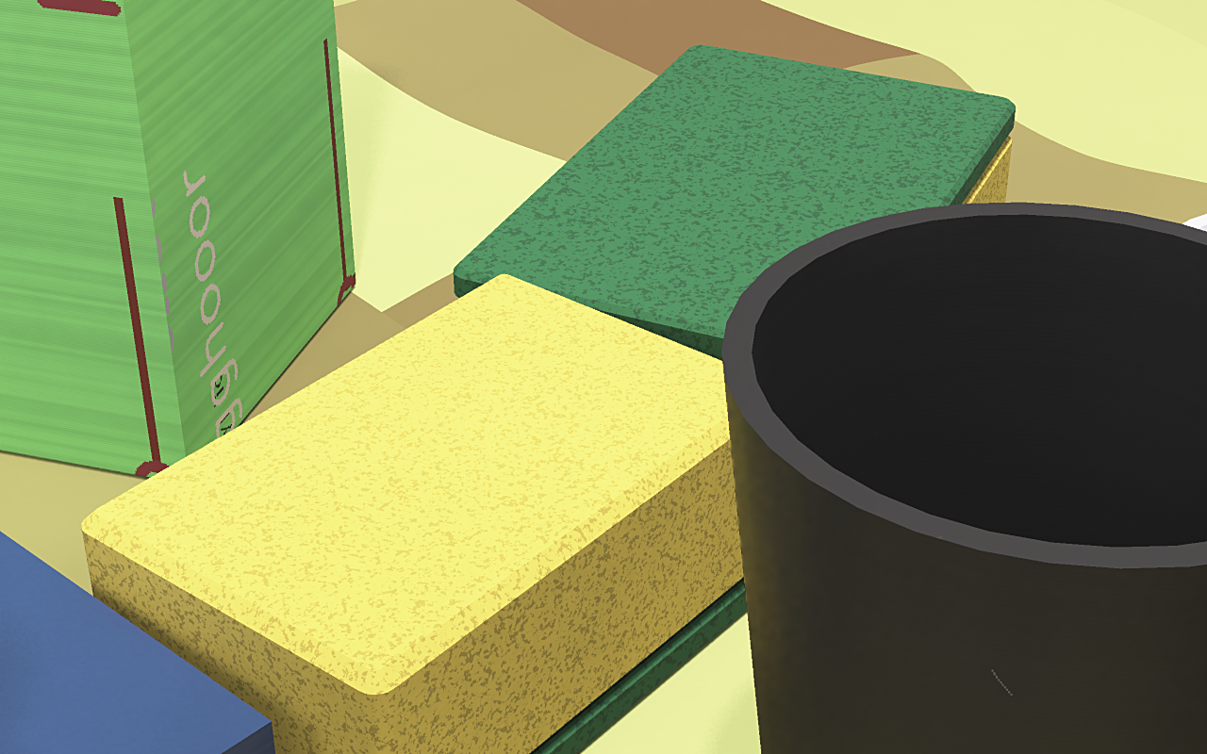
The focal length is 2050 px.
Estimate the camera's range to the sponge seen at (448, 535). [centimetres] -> 26.9 cm
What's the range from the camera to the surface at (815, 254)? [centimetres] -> 22.1 cm
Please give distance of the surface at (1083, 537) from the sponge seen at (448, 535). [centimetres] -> 8.2 cm
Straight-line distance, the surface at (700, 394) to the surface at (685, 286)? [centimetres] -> 3.8 cm
